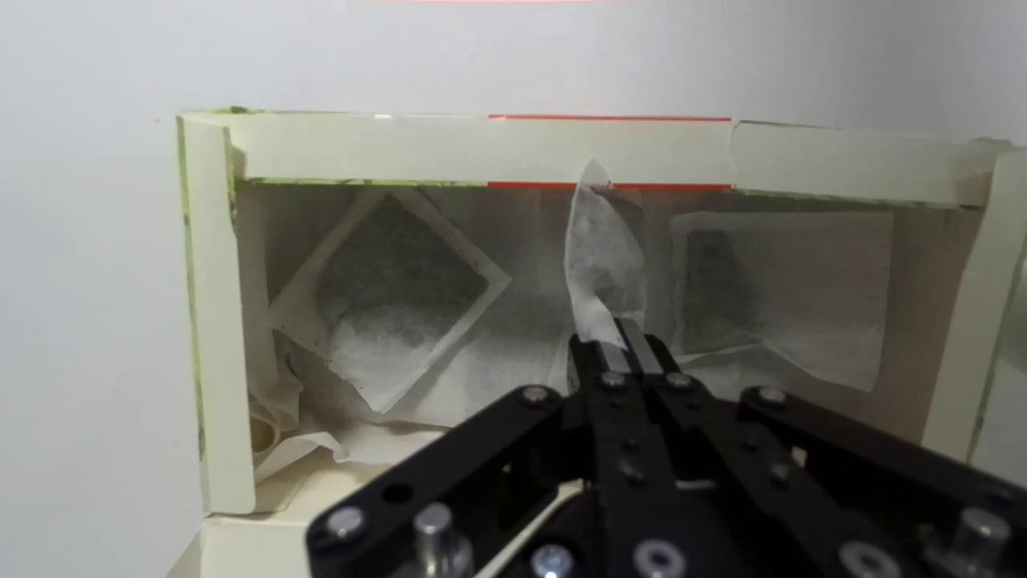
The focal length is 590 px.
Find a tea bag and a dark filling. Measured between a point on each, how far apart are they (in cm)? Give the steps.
Tea bag: pixel (606, 257), depth ≈ 17.4 cm
Dark filling: pixel (404, 277), depth ≈ 22.2 cm
Difference in the image plane ≈ 6.9 cm
Depth difference = 22.2 − 17.4 = 4.8 cm
Straight-line distance = √(difference in the image plane² + depth difference²) = √(6.9² + 4.8²) = 8.4 cm
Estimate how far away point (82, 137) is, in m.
0.290
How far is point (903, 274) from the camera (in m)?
0.198
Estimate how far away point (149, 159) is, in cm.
29.2
